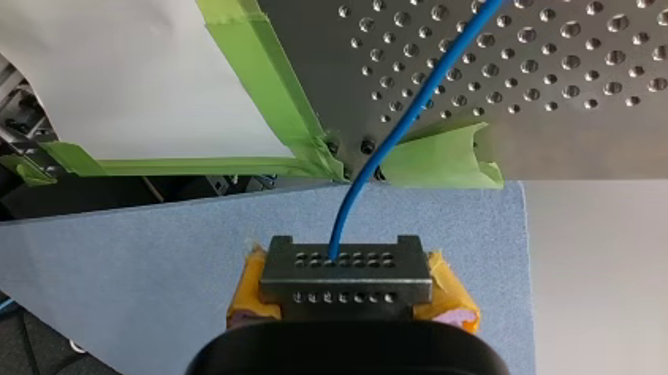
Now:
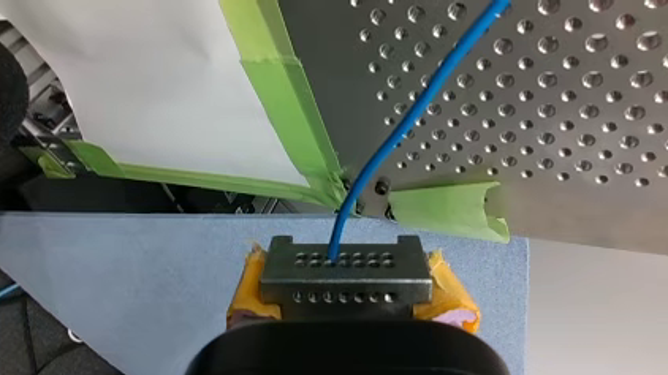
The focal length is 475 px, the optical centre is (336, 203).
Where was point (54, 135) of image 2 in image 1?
[29, 139]
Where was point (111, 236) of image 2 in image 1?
[99, 235]
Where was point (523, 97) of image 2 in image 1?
[501, 22]
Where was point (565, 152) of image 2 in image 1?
[551, 79]
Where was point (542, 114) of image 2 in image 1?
[522, 40]
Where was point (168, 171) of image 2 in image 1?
[149, 162]
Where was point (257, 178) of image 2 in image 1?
[240, 155]
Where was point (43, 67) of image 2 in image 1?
[9, 68]
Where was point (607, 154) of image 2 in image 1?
[593, 74]
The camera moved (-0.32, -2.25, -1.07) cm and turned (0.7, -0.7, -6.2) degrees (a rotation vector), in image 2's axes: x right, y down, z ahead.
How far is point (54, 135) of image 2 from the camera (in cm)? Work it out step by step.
Same point in image 1: (29, 139)
Lens distortion: small
With the camera's turn undone = (29, 139) rotated by (-0.7, 0.7, 6.2) degrees = (46, 113)
Shift in y = 113 - 135 = -22 px
Pixels from centre = 113 - 203 = -90 px
Depth = (focal length * move down - pixels from centre * move ahead) / shift = (475 * (-2.25) - (-90) * (-1.07)) / (-22) = (-1068.75 - 96.3) / (-22) = -1165.05 / (-22) = 53.0 cm
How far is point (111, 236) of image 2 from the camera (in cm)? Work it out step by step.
Same point in image 1: (99, 235)
Lens distortion: small
With the camera's turn undone = (99, 235) rotated by (-0.7, 0.7, 6.2) degrees = (104, 215)
Shift in y = 215 - 236 = -21 px
Pixels from centre = 215 - 203 = 12 px
Depth = (focal length * move down - pixels from centre * move ahead) / shift = (475 * (-2.25) - 12 * (-1.07)) / (-21) = (-1068.75 - (-12.84)) / (-21) = -1055.91 / (-21) = 50.3 cm
